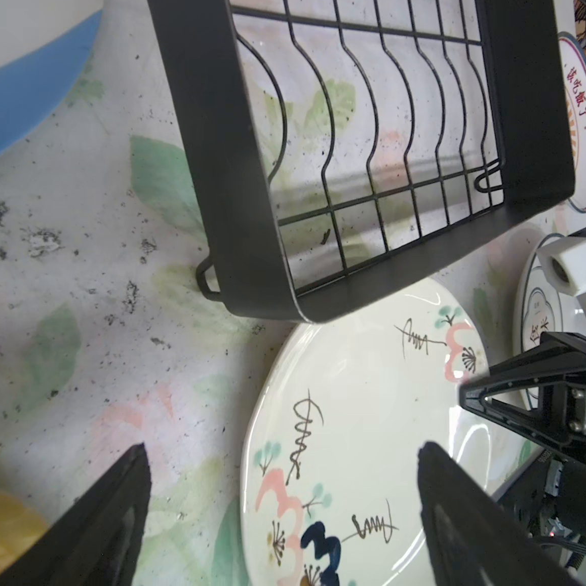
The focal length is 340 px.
Prompt: Given the gripper's current pointing direction, how far ahead of the fingertips is the plate at (x=357, y=399) in m? A rough figure will do.
Response: Around 0.09 m.

Prompt: The dish rack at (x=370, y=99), relative to the gripper: left side or right side?
Response: Right.

Prompt: Estimate how far the plate at (x=357, y=399) sits to the left or right of the gripper tips. In m, please. A rough figure will do.
Response: Right: 0.04 m.

Prompt: Does the robot need to move its hand up or down, as its camera sees things, to point at the dish rack?
Response: Up.

